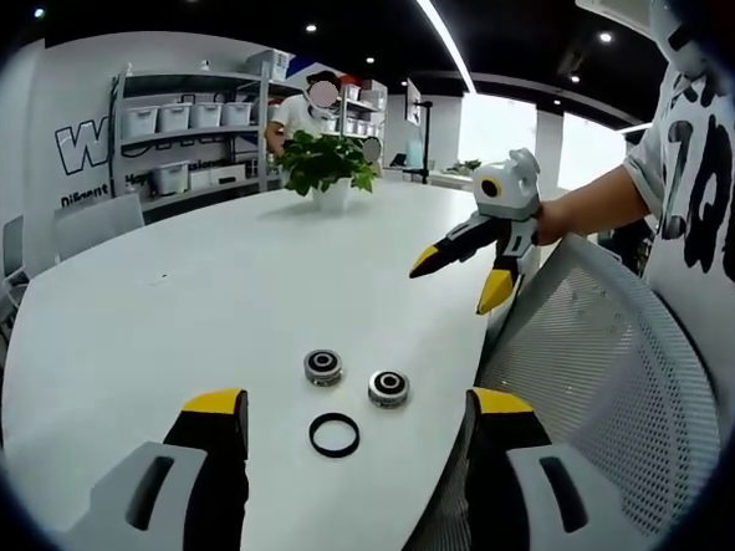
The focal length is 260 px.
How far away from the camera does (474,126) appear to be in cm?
443.2

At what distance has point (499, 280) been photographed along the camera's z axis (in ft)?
0.743

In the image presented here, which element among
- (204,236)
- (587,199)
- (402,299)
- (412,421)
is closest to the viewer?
(412,421)

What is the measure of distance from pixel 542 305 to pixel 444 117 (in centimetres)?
569.7

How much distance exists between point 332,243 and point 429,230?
1.030 ft

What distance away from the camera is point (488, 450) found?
0.061 m

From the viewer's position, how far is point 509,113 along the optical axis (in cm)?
398.2

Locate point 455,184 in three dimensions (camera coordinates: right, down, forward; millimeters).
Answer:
(1091, -1121, 3004)

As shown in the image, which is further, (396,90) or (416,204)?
(396,90)

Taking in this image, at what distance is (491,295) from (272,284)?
14.49 inches

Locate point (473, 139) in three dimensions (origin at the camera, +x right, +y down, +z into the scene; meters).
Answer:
(2.139, -2.743, 4.540)

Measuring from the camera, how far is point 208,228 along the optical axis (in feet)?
2.501

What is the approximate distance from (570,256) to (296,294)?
41.4 centimetres

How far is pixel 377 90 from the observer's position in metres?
3.794

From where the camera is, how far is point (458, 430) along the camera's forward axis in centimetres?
21.6

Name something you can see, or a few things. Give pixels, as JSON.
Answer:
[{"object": "ring", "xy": [335, 435]}]

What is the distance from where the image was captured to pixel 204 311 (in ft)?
1.192

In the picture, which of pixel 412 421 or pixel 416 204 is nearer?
pixel 412 421
